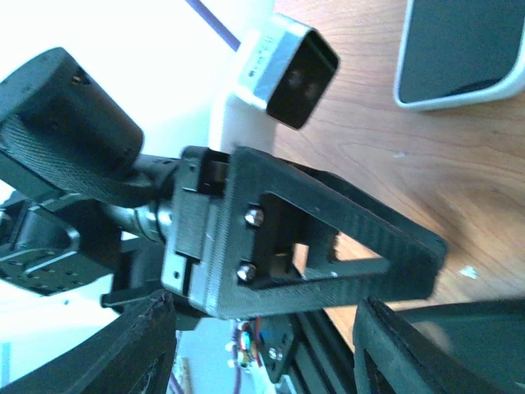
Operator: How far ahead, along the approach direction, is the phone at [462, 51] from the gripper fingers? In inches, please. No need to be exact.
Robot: 4 inches
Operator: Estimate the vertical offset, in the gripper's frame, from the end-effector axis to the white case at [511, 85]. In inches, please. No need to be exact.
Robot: Up 2 inches
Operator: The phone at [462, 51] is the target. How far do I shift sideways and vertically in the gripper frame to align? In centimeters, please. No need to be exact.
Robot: Right 10 centimeters, up 6 centimeters
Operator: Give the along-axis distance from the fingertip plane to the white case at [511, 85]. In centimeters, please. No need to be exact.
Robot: 8 centimeters
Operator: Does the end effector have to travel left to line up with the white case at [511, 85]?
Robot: No
